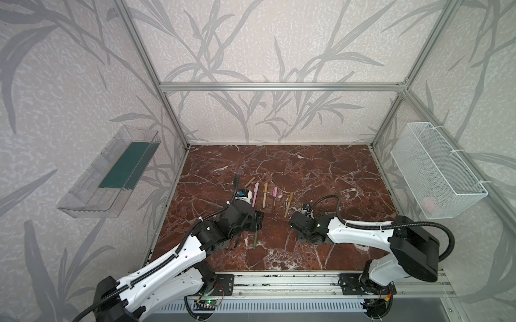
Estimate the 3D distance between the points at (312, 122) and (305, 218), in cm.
65.9
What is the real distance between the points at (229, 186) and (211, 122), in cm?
39.8
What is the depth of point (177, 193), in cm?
101.7
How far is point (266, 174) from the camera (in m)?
1.093
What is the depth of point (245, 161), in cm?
116.0
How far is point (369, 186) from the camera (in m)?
1.049
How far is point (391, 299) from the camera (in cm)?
71.7
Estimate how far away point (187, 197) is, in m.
1.001
